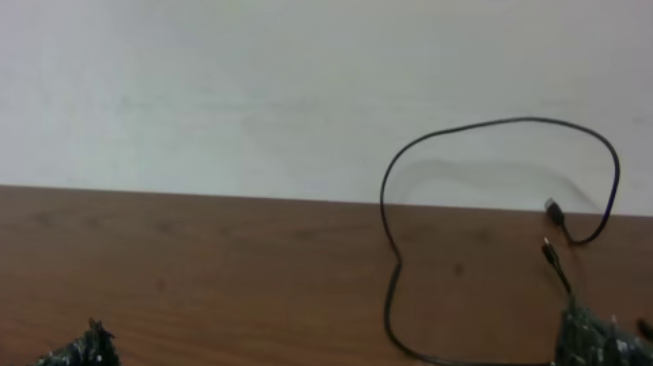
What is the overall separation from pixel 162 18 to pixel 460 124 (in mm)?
426

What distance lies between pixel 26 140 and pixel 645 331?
86.4 cm

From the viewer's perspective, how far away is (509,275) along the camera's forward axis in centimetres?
46.5

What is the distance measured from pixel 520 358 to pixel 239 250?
0.324 meters

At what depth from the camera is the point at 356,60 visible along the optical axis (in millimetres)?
578

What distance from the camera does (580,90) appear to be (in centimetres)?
54.3

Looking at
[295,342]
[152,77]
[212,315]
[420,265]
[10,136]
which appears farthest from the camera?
[10,136]

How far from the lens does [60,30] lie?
0.636 metres

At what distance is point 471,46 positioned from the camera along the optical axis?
0.548 metres

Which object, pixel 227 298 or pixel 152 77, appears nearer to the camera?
pixel 227 298

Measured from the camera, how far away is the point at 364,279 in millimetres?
466

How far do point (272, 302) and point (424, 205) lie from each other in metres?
0.288

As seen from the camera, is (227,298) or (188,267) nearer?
(227,298)

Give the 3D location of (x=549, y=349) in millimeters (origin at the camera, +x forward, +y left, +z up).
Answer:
(367, -189, -142)

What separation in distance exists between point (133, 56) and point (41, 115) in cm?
20.1

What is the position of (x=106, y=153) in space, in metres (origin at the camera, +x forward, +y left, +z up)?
(0.696, 0.348, 0.046)

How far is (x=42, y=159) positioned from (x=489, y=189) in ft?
2.312

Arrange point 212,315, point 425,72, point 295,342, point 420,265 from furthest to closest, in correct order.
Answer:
point 425,72, point 420,265, point 212,315, point 295,342

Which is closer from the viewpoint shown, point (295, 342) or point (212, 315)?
point (295, 342)

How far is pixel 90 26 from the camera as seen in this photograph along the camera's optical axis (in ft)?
2.054

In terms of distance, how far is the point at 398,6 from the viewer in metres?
0.547

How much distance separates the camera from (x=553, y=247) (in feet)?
1.682

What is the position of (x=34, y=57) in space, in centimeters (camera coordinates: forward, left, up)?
(65.8, 43.5, 18.7)
